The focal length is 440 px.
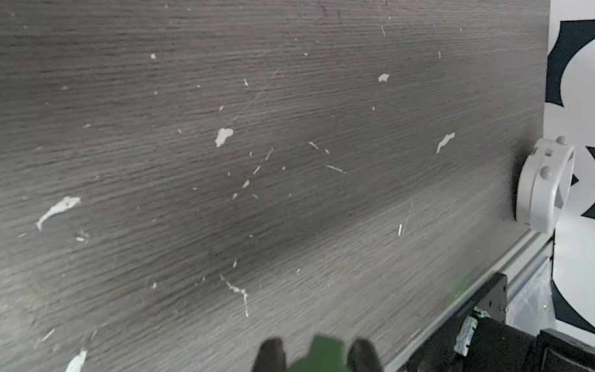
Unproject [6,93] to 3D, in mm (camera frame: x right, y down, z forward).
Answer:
(-99, -30, 149)

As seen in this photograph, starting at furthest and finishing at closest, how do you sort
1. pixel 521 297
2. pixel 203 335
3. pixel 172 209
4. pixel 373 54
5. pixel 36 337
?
pixel 521 297 > pixel 373 54 > pixel 203 335 > pixel 172 209 > pixel 36 337

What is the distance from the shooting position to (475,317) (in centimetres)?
44.4

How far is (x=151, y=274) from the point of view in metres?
0.202

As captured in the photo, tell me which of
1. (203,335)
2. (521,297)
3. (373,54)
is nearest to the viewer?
(203,335)

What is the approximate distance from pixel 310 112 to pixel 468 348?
11.71 inches

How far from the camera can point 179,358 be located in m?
0.222

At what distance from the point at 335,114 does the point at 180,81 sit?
109 mm

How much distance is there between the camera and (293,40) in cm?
23.4

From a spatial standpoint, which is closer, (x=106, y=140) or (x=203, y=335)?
(x=106, y=140)

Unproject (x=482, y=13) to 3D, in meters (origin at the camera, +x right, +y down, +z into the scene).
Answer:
(0.178, -0.155, 0.394)

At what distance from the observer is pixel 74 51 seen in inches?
6.29

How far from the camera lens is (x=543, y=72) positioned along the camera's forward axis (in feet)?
1.777

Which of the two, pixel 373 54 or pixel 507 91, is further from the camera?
pixel 507 91

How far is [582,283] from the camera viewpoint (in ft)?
2.157

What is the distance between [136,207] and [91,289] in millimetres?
34

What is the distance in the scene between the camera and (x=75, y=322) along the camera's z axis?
0.184 metres

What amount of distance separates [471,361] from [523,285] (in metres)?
0.202

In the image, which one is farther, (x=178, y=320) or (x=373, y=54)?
(x=373, y=54)

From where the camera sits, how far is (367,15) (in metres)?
0.275

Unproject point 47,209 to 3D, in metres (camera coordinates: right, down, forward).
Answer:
(-0.092, 0.007, 0.166)

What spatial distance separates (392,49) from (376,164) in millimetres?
78

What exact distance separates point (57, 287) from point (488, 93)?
402 mm
